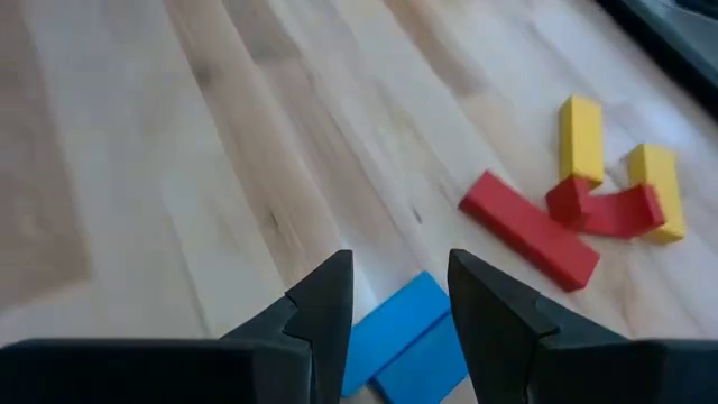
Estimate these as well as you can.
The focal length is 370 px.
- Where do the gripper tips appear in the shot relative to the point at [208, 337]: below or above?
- above
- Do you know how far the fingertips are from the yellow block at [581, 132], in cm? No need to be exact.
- around 24 cm
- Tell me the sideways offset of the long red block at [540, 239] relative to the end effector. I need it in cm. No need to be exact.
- 10 cm to the right
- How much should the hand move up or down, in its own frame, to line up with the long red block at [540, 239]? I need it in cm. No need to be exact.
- 5 cm down
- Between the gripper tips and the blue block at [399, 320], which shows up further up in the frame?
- the gripper tips
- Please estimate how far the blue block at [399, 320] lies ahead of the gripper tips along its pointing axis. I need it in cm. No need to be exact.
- around 6 cm
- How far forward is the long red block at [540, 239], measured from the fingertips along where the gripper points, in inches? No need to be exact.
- around 4 in
